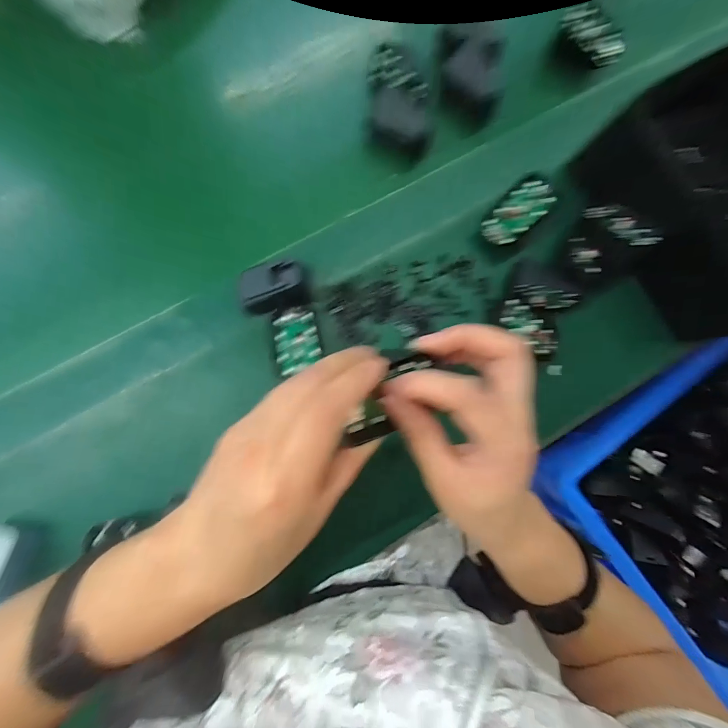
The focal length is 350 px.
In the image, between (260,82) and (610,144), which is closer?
(610,144)

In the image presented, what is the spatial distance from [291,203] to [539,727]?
77.9 cm

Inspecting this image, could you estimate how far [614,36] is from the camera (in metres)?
0.375

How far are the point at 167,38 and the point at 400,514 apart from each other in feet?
2.167

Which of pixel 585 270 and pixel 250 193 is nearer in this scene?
pixel 585 270

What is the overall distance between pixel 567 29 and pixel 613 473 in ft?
1.684

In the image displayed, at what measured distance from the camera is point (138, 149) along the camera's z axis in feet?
1.773

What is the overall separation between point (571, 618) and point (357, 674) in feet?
0.511

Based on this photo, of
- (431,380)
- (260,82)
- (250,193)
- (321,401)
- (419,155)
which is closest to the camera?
(321,401)

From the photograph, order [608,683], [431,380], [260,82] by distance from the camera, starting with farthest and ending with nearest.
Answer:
1. [260,82]
2. [608,683]
3. [431,380]

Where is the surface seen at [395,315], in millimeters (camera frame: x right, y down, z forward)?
(32, -48, 357)

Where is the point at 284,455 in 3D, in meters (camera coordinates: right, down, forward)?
(-0.033, 0.039, 0.149)

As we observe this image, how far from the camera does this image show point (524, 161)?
426 millimetres

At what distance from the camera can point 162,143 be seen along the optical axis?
21.44 inches

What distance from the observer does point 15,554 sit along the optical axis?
0.287 m

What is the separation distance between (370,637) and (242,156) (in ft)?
2.295

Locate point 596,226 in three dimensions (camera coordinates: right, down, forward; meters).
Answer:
(0.226, -0.133, 0.343)

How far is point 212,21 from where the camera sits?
490mm

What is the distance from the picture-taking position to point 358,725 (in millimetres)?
165

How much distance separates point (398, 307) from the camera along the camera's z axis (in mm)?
357

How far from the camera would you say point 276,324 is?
1.062 ft

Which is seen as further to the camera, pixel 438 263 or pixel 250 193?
pixel 250 193

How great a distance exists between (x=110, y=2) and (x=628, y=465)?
0.755 metres
